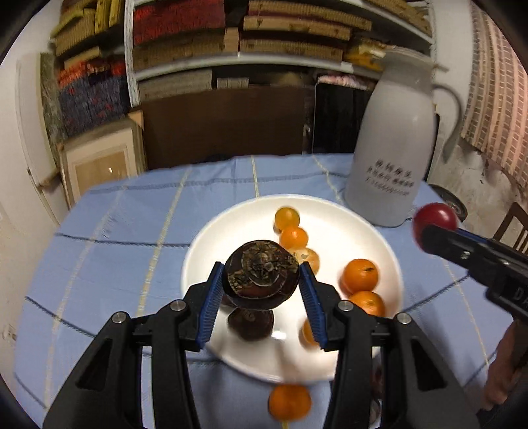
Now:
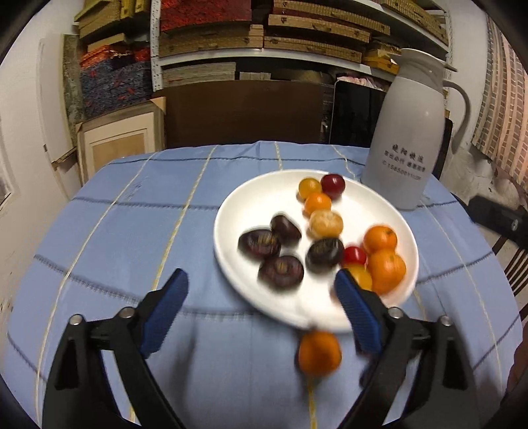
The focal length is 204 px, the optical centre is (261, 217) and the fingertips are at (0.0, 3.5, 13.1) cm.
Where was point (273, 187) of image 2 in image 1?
[246, 221]
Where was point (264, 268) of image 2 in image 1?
[234, 317]
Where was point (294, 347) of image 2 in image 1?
[266, 397]
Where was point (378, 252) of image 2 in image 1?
[357, 293]
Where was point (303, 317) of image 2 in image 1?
[275, 370]
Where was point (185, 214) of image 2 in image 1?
[160, 253]
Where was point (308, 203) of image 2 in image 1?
[283, 237]
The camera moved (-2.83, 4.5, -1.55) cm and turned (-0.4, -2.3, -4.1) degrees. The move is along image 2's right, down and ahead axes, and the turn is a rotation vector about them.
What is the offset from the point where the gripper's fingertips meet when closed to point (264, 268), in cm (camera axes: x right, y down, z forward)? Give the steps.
Same point in image 1: (234, 317)
Lens distortion: too large to triangulate
Estimated depth: about 19.0 cm
Right of the camera: about 0.3 cm
Down from the camera: about 4.9 cm
Offset = (right, down, depth) - fingertips = (0.3, 4.9, 19.0) - (0.0, 3.5, 13.1) = (0.3, 1.4, 5.9) cm
Between the fingers? no
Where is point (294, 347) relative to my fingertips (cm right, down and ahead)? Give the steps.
Same point in image 1: (266, 397)
Lens distortion: too large to triangulate
Estimated depth: about 15.5 cm
Right of the camera: about 3.0 cm
Down from the camera: about 11.7 cm
Offset = (right, down, depth) - fingertips = (3.0, 11.7, 15.5) - (0.0, 3.5, 13.1) = (3.0, 8.2, 2.4) cm
Between the fingers? no
